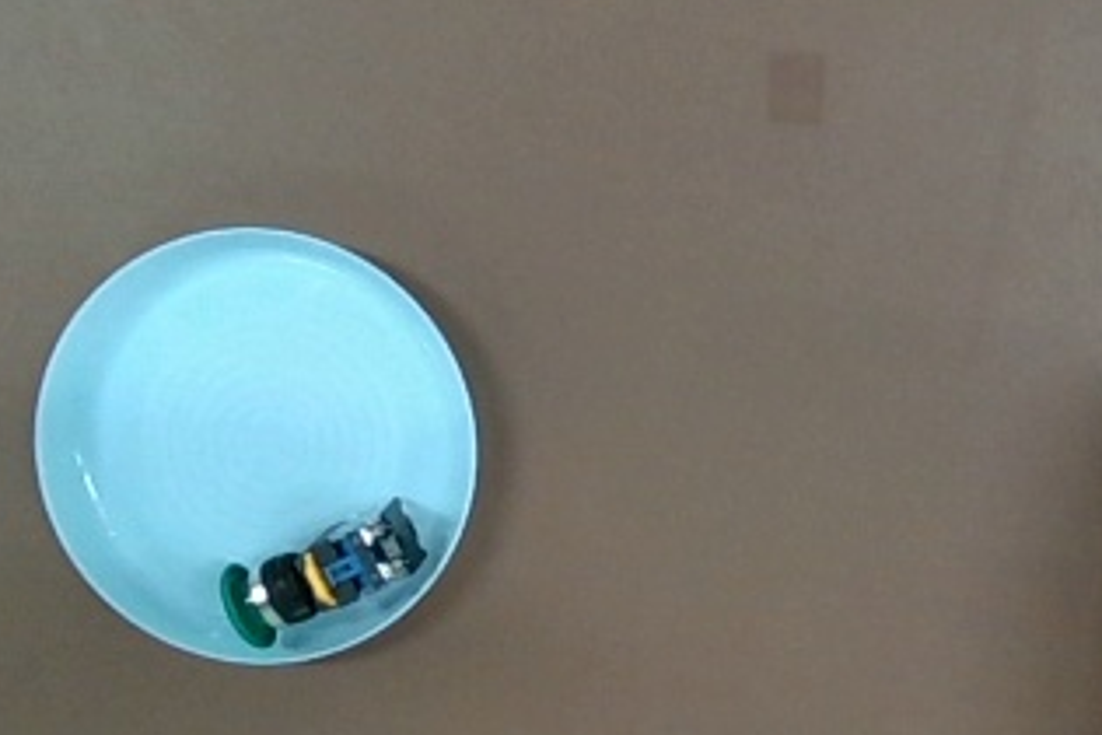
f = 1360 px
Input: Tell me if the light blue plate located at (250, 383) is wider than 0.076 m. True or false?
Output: True
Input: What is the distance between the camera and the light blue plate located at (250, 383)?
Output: Maybe 579 mm.
